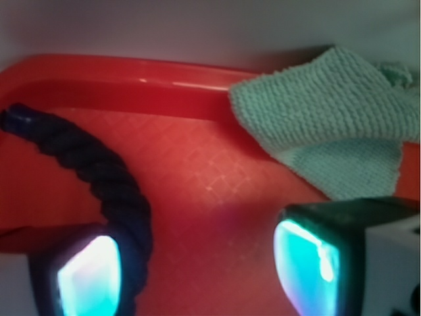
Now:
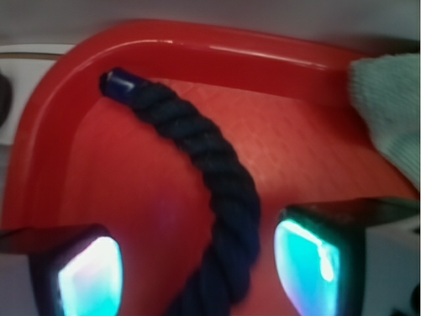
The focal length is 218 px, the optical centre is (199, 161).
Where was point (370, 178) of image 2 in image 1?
[276, 191]
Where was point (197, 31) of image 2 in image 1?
[91, 63]
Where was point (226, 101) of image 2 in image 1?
[132, 125]
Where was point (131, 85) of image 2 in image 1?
[28, 120]
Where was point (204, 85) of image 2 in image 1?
[110, 111]
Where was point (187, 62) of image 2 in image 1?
[87, 92]
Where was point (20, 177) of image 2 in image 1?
out of view
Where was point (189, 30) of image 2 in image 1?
[84, 63]
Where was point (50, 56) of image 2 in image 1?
out of view
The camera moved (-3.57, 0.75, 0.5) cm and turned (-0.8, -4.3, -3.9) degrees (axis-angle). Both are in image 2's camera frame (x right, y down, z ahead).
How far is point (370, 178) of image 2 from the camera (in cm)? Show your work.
Same point in image 1: (276, 191)
Lens distortion: too large to triangulate
Depth ~ 9.5 cm
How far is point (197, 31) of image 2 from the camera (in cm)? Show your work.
Same point in image 1: (91, 63)
Lens distortion: too large to triangulate
Depth ~ 8.8 cm
